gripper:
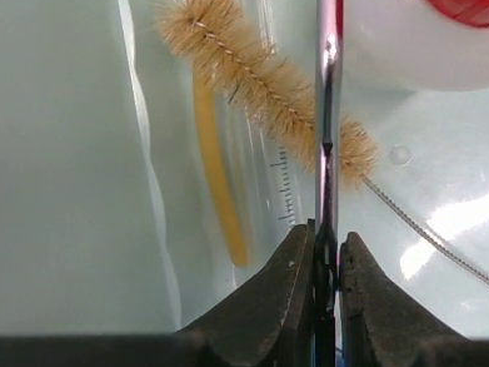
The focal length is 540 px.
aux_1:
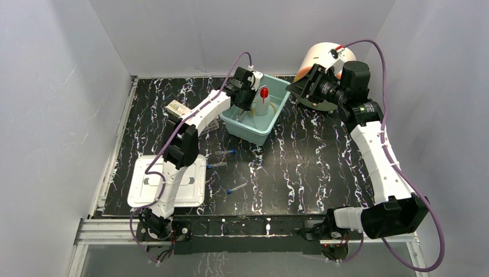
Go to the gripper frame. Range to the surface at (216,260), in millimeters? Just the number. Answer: 224
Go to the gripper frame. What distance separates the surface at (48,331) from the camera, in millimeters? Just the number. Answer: 127
